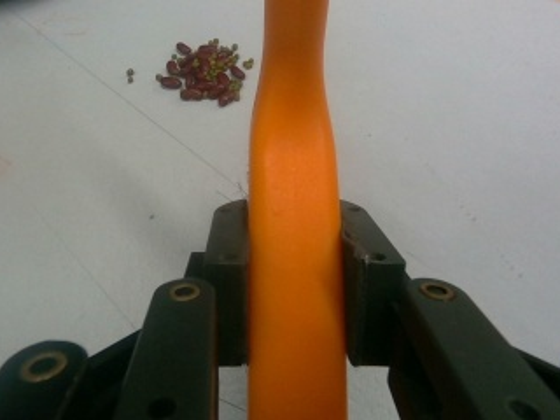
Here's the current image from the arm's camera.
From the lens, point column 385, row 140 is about 9.6 inches away.
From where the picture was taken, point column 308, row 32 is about 3.8 inches away.
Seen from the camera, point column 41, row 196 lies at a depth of 8.6 inches.
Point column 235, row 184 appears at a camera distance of 8.8 inches.
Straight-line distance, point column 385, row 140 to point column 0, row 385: 9.1 inches.
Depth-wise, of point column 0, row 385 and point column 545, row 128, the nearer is point column 0, row 385.
